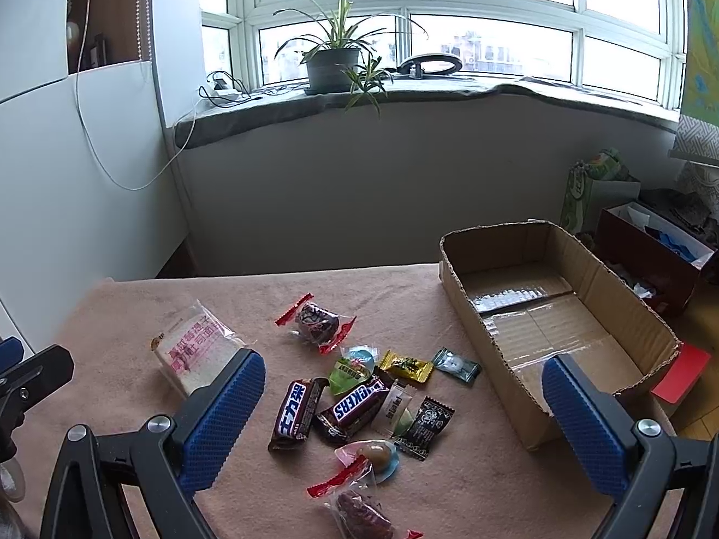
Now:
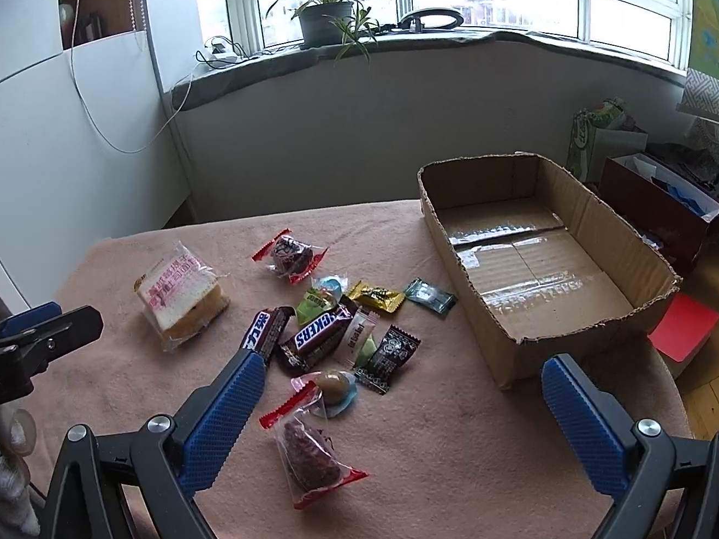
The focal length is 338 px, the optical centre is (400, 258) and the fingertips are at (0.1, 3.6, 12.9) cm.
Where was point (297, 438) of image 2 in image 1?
[355, 509]
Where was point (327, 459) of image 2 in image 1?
[386, 526]
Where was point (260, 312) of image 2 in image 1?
[294, 382]
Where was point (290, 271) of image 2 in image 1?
[318, 340]
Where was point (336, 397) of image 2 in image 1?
[381, 466]
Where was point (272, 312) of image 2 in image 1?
[308, 384]
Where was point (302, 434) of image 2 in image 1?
[360, 505]
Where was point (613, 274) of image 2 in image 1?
[620, 337]
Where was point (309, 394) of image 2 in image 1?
[359, 467]
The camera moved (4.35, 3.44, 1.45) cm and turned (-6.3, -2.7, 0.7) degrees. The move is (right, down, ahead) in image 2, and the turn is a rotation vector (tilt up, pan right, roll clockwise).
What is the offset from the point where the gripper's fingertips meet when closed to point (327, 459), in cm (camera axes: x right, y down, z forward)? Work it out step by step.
Same point in image 1: (386, 526)
Lens distortion: too large to triangulate
Depth by eye ≈ 16.6 cm
Right of the camera ≈ -4.2 cm
Down from the camera ≈ 11.6 cm
Offset = (right, down, depth) - fingertips = (-4.2, 11.6, 16.6) - (0.1, 3.6, 12.9) = (-4.3, 8.0, 3.7) cm
Would closing now pinch that exact spot? no
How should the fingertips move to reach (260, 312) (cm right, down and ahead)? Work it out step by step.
Same point in image 1: (294, 382)
Lens distortion: small
Corrected for the turn = (294, 382) rotated by (6.3, 2.7, -0.7) degrees = (316, 341)
Shift in x = 316 - 260 = 56 px
Pixels from centre = 316 - 400 = -84 px
Depth = (focal length × move right - pixels from centre × move ahead) / shift = (338 × 4.35 - (-84) × 1.45) / 56 = (1470.3 - (-121.8)) / 56 = 1592.1 / 56 = 28.4 cm
Right of the camera ≈ -12.7 cm
Down from the camera ≈ 4.9 cm
Offset = (right, down, depth) - fingertips = (-12.7, 4.9, 28.4) - (0.1, 3.6, 12.9) = (-12.8, 1.3, 15.5) cm
Would closing now pinch that exact spot? no
